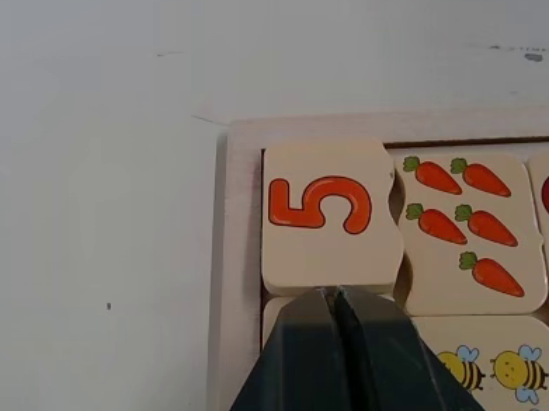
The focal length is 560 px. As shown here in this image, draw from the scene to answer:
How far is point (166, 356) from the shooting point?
0.11m

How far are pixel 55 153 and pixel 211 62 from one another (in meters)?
0.04

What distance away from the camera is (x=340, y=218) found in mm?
117

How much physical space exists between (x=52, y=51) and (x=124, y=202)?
0.05m

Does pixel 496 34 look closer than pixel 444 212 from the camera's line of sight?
No

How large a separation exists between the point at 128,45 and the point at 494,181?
0.10 m

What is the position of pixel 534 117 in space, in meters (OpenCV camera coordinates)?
(0.059, -0.020, 0.127)

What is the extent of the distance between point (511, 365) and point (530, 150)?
0.05 meters

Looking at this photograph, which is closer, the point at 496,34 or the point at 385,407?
the point at 385,407

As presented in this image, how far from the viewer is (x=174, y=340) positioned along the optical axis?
0.365 feet

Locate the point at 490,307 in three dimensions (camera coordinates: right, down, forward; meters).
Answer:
(0.042, 0.020, 0.105)

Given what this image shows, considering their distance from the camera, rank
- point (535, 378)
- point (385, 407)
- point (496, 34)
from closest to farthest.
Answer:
point (385, 407) → point (535, 378) → point (496, 34)

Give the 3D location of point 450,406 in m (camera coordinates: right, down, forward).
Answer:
(0.022, 0.025, 0.066)

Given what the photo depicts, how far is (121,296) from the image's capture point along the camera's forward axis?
0.384ft

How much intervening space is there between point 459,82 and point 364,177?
0.119 feet

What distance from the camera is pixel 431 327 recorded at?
10.5cm

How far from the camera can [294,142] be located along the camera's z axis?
0.13 metres

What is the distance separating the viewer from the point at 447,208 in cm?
11.6

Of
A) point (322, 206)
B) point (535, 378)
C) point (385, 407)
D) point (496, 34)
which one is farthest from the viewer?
point (496, 34)

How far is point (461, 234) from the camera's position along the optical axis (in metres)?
0.11

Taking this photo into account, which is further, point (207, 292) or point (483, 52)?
point (483, 52)

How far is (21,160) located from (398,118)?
9.1 centimetres

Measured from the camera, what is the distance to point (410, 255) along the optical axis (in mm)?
112
